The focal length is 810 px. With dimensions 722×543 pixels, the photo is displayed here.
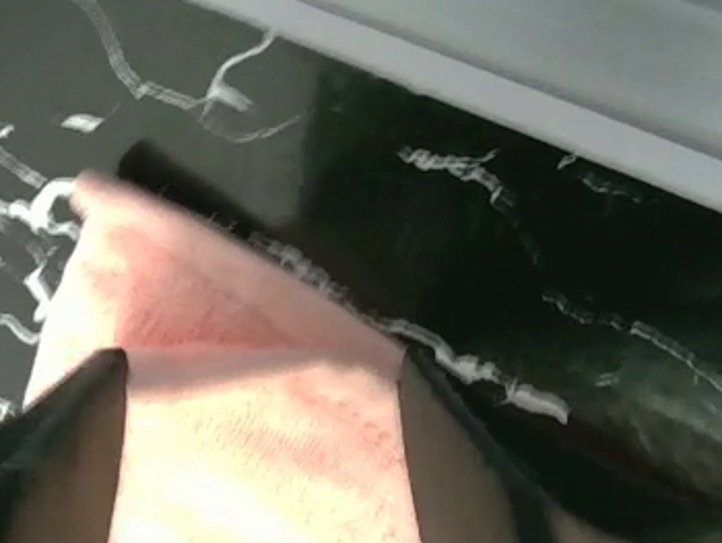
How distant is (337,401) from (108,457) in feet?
0.169

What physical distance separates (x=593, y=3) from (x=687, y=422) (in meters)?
0.070

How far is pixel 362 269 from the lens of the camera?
0.156 meters

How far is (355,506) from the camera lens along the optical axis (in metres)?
0.169

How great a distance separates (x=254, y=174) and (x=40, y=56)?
57mm

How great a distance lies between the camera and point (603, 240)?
132 millimetres

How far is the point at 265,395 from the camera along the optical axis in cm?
16.4

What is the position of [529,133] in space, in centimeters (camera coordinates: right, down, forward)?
(2.6, -2.1, 12.8)

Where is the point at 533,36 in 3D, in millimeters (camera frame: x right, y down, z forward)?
(27, -38, 132)

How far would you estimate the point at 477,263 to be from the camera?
144 millimetres

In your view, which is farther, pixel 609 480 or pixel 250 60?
pixel 250 60

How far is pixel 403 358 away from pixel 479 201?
31 millimetres

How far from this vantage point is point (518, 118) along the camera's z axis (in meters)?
0.129

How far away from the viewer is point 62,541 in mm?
90

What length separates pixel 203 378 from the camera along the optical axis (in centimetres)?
15.9

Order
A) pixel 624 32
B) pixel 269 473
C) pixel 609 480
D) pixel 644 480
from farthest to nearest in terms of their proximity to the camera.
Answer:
pixel 269 473
pixel 644 480
pixel 624 32
pixel 609 480

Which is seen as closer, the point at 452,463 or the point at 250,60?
the point at 452,463

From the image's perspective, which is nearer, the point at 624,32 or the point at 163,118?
the point at 624,32

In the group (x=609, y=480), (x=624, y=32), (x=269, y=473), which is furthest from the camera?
(x=269, y=473)

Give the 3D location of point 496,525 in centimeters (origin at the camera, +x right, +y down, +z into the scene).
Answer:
(1.3, 2.5, 8.1)

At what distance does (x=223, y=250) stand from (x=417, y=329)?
41mm

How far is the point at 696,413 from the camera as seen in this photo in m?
0.139
